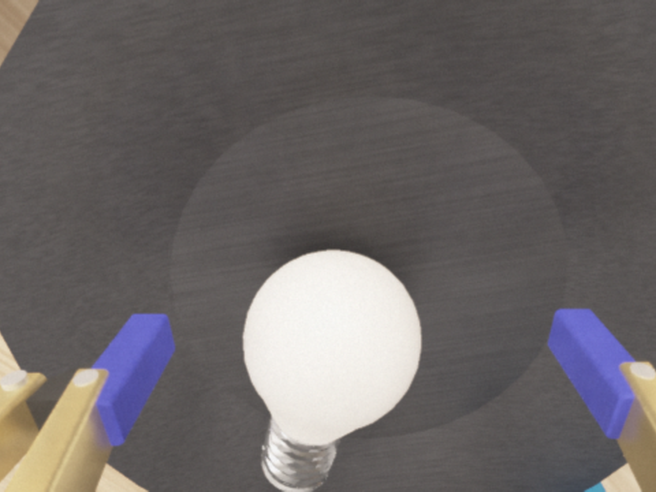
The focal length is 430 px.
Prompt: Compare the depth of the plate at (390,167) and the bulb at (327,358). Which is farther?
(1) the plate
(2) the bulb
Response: (1)

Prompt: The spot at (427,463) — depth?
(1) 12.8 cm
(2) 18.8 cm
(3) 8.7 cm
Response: (2)

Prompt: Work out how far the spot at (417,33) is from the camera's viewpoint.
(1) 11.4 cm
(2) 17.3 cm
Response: (1)

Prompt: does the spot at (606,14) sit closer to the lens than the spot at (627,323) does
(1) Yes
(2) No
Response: (1)

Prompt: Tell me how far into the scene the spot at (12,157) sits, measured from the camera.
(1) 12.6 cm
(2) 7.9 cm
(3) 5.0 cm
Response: (1)

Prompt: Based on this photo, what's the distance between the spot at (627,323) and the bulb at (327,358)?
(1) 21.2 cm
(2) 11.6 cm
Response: (2)

